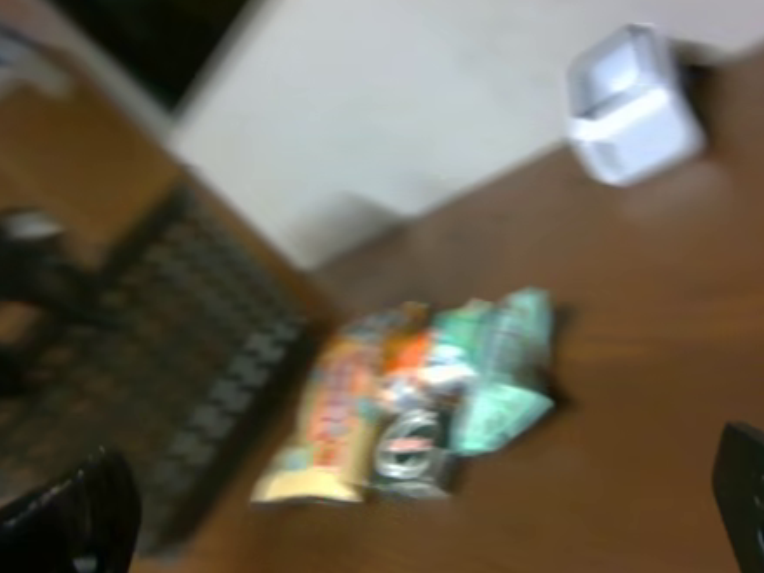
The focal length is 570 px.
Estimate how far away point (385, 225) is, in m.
0.941
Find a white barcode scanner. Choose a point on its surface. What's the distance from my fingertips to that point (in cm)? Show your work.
Where the fingertips would meet: at (411, 485), depth ≈ 9.5 cm
White barcode scanner: at (630, 107), depth ≈ 45.1 cm
Forward = object depth - fingertip depth = 45.1 - 9.5 = 35.6 cm
Right of the fingertips ≈ 17.5 cm
Down from the fingertips ≈ -17.2 cm
Distance = √(forward² + right² + down²) = √(35.6² + 17.5² + (-17.2)²) = 43.2 cm
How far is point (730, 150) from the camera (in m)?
0.425
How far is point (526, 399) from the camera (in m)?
0.349
